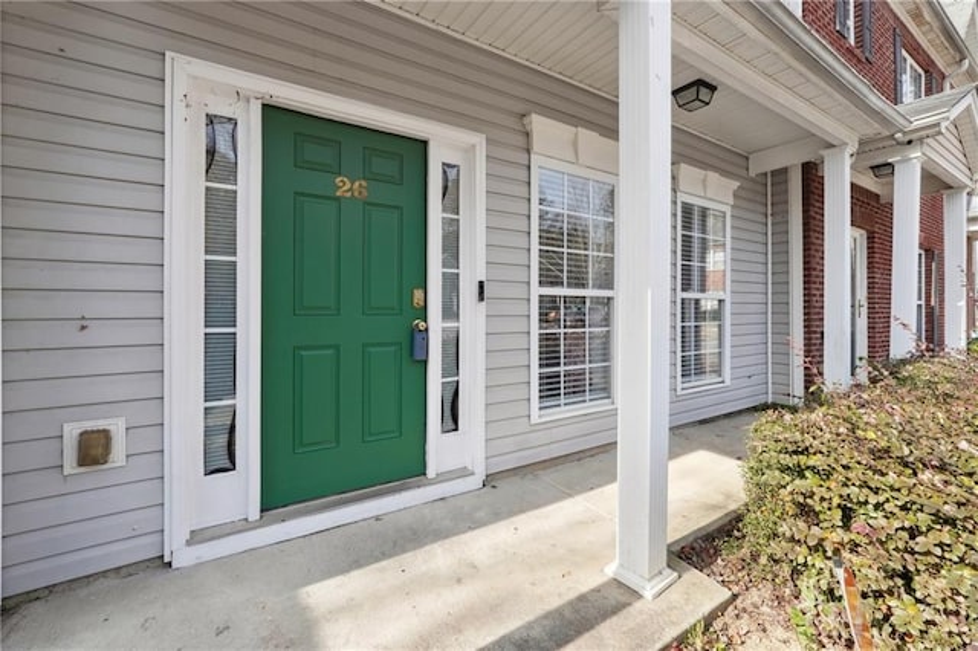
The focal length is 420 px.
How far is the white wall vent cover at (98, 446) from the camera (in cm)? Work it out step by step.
Opposite edges: (62, 446), (126, 446)
Real span ≈ 26.8 cm
Span in the image = 126 − 62 = 64 px
Distance = focal length × real span / span in the image = 420 × 26.8 / 64 = 175.9 cm
